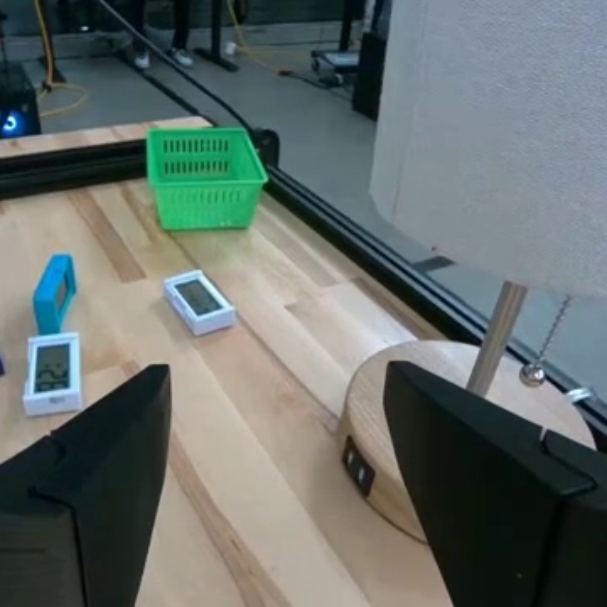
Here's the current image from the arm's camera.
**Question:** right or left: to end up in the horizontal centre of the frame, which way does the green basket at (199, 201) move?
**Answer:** right

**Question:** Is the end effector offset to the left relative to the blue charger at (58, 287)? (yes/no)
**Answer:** No.

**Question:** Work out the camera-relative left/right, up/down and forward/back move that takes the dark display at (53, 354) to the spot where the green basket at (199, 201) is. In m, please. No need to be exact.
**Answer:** right: 0.09, then up: 0.13, then forward: 0.16

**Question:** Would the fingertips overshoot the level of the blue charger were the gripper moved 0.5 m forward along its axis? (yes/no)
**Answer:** Yes.

